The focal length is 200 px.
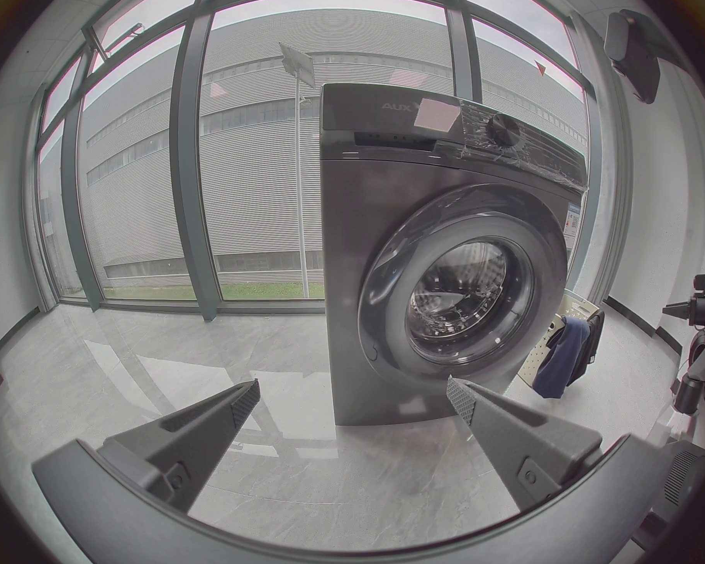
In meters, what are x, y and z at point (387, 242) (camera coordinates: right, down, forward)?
(0.051, -0.057, 0.286)

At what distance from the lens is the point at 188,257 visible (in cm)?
89.6

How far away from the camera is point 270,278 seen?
3.760ft

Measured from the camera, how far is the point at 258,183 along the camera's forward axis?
3.010ft

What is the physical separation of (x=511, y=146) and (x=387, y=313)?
36.3 centimetres

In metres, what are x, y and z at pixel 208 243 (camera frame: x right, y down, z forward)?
(-0.847, -0.226, 1.016)

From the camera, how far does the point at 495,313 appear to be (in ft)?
1.486

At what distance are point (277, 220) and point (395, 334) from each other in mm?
905

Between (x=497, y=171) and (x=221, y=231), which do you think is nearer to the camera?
(x=497, y=171)

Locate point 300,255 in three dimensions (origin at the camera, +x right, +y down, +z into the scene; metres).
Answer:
(-0.292, -0.147, 1.099)

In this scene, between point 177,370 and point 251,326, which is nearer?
point 177,370

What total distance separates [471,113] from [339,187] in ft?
0.803

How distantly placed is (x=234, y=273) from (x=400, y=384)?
1114 millimetres

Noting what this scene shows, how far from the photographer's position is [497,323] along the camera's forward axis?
43.4cm

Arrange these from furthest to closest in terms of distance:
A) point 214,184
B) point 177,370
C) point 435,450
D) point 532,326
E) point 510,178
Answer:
point 214,184 > point 177,370 > point 435,450 > point 532,326 > point 510,178

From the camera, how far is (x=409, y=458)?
46.2 cm

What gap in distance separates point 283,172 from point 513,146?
0.965 metres

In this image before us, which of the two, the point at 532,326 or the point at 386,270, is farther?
the point at 532,326

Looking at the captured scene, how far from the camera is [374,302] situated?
325 mm

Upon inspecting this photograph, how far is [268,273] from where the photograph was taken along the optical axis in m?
1.132

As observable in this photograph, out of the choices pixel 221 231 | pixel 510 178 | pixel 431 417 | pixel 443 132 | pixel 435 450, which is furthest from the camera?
pixel 221 231

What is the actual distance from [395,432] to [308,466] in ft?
0.934

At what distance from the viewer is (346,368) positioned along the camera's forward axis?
0.431m
